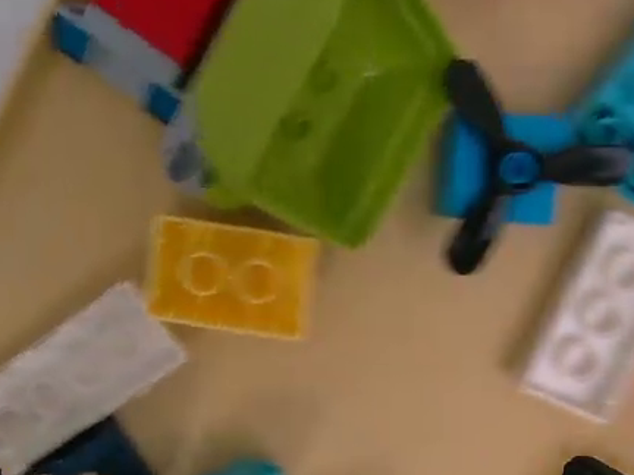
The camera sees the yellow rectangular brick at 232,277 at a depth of 17.5 cm.
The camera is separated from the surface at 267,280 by 17.6 cm.
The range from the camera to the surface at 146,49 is 17.0 cm.
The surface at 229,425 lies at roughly 20.1 cm from the camera.
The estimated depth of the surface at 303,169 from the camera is 17.9 cm.
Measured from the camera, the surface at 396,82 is 17.3 cm away.
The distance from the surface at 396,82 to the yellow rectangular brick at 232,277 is 7.6 cm.
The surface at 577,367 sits 19.1 cm from the camera.
